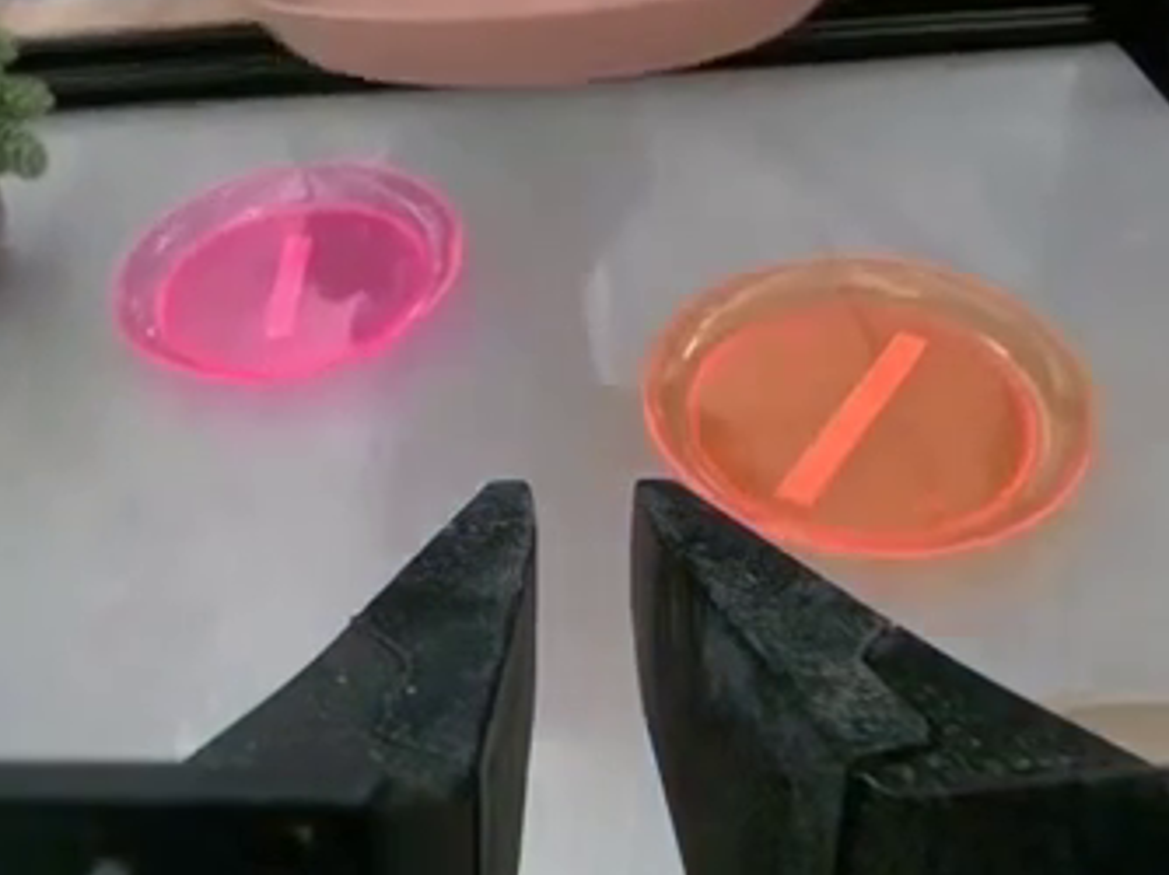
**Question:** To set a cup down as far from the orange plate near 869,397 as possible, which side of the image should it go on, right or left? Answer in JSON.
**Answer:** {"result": "left"}

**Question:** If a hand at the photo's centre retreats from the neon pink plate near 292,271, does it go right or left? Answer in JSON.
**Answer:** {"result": "right"}

